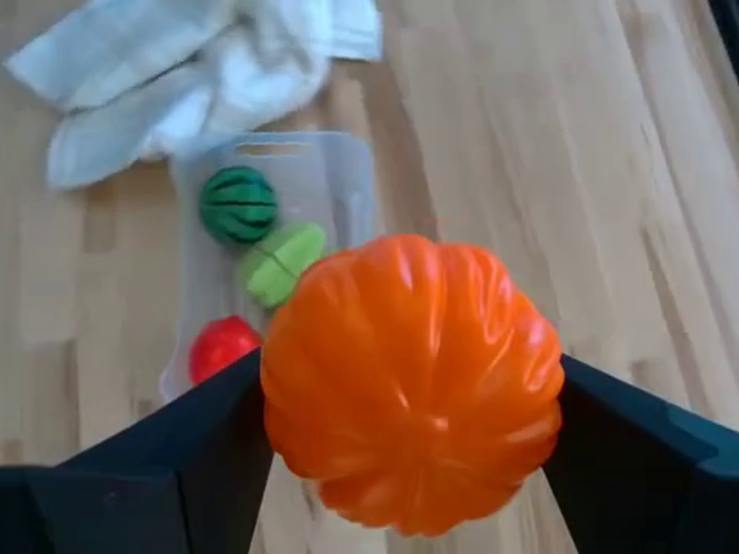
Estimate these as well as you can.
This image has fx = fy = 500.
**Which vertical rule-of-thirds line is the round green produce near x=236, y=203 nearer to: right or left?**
left

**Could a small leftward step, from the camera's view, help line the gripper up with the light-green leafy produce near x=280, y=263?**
yes

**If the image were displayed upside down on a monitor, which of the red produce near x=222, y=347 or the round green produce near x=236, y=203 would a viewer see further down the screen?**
the round green produce

